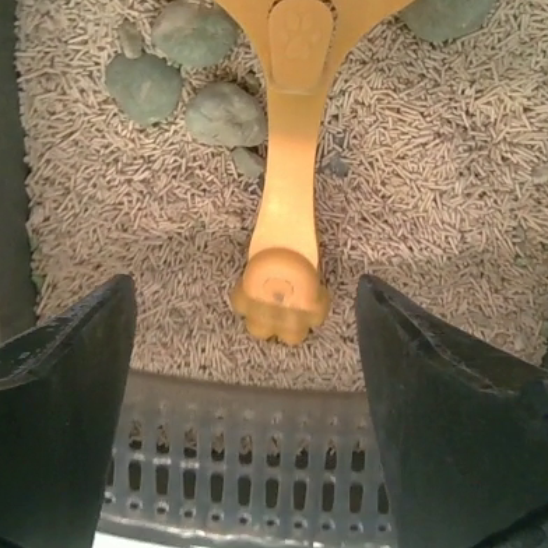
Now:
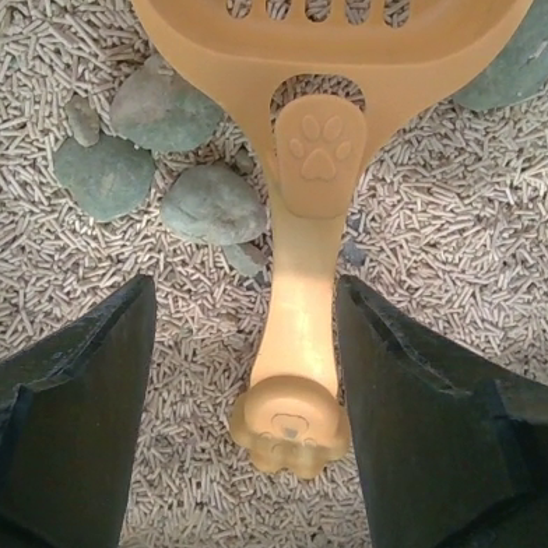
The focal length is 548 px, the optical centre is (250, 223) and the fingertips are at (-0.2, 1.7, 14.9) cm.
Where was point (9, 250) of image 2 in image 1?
[66, 142]
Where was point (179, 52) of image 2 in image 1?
out of view
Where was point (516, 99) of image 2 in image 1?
[464, 33]
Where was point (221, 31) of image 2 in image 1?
out of view
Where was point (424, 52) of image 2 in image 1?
out of view
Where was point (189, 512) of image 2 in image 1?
[194, 372]
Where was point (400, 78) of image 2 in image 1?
out of view
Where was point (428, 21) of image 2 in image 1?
out of view
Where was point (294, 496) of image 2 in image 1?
[282, 367]
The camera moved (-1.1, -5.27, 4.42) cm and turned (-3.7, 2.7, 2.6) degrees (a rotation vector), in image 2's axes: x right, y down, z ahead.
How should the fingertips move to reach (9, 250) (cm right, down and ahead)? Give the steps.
Match in image 1: (66, 142)
Lens distortion: small
Without the rotation = (66, 142) rotated by (3.7, -2.7, -2.6) degrees = (30, 113)
Disparity in y = 113 - 250 = -137 px
Pixels from centre = 113 - 223 = -110 px
Depth = (focal length · move down - pixels from centre · move ahead) / disparity = (548 · (-5.27) - (-110) · 4.42) / (-137) = (-2887.96 - (-486.2)) / (-137) = -2401.76 / (-137) = 17.5 cm
Right of the camera = (x - centre x) · depth / focal length = (9 - 250) · 17.5 / 548 = -7.7 cm
Down from the camera = (y - centre y) · depth / focal length = (250 - 223) · 17.5 / 548 = 0.9 cm
Offset = (right, down, depth) - fingertips = (-7.7, 0.9, 17.5) - (-0.2, 1.7, 14.9) = (-7.5, -0.8, 2.6) cm
Would closing now pinch that exact spot? no
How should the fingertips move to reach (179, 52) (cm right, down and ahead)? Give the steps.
Match in image 1: out of view, so can't triangulate
Depth ≈ 13.0 cm
Right of the camera = (x - centre x) · depth / focal length = (179 - 250) · 13.0 / 548 = -1.7 cm
Down from the camera = (y - centre y) · depth / focal length = (52 - 223) · 13.0 / 548 = -4.1 cm
Offset = (right, down, depth) - fingertips = (-1.7, -4.1, 13.0) - (-0.2, 1.7, 14.9) = (-1.5, -5.8, -1.9) cm
Would closing now pinch that exact spot? no
